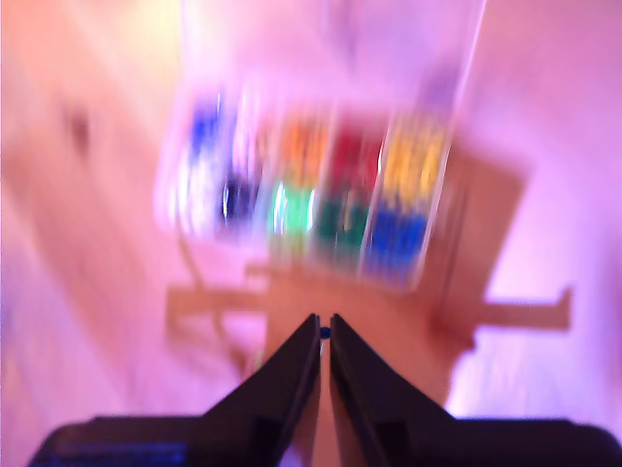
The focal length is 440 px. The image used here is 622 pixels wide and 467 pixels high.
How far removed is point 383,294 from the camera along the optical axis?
0.204 metres

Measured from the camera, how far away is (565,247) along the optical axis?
7.57 inches

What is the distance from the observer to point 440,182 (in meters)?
0.193

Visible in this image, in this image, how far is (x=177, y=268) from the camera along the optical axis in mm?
222

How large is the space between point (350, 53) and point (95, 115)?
137 mm

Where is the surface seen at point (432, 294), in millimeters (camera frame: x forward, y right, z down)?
(200, 53, 27)

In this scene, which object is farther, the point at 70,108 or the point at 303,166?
the point at 70,108

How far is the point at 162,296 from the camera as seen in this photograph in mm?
223

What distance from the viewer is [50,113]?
0.239 meters

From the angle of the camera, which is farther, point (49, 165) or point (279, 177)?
point (49, 165)

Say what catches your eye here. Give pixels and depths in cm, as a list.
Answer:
- blurred box (311, 185): 20.1 cm

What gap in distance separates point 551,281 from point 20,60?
295mm

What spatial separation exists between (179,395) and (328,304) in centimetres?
8.7

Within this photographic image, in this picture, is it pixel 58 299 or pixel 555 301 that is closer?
pixel 555 301

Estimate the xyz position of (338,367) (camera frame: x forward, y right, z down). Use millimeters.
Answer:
(104, 5, 31)

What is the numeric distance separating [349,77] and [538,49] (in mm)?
85

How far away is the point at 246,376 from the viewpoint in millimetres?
213

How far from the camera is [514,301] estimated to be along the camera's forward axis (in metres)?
0.195
